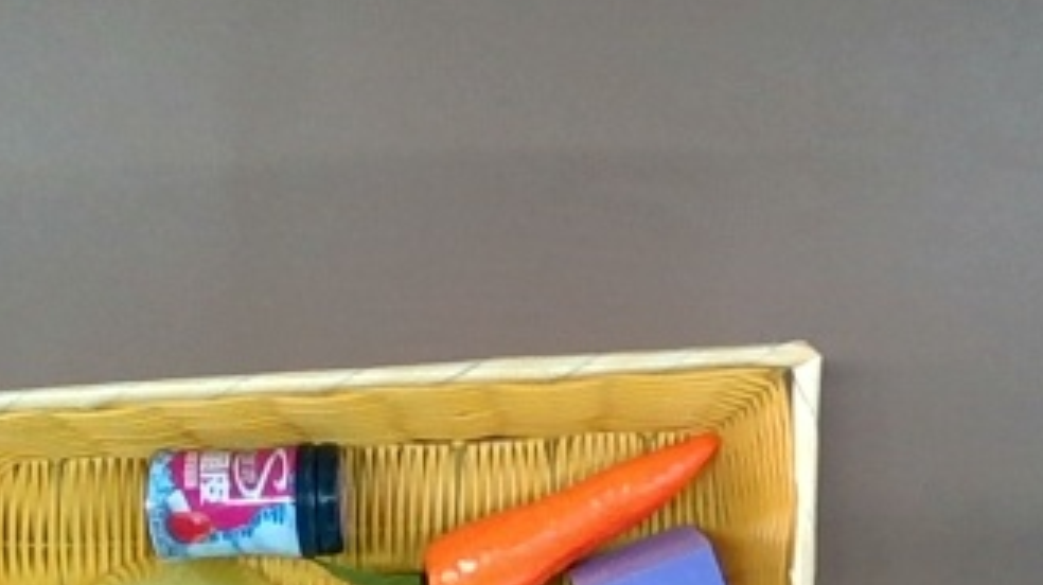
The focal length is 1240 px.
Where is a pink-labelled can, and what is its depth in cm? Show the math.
Location: (221, 503)
Edges: (147, 505), (341, 499)
Size in pixels = sqrt((341 - 147)**2 + (505 - 499)**2) = 194 px
Actual size ~ 7.8 cm
Depth = focal length * actual size / size in pixels = 1240 * 7.8 / 194 = 49.9 cm
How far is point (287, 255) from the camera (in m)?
0.54
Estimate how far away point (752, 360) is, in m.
0.48
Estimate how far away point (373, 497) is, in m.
0.55
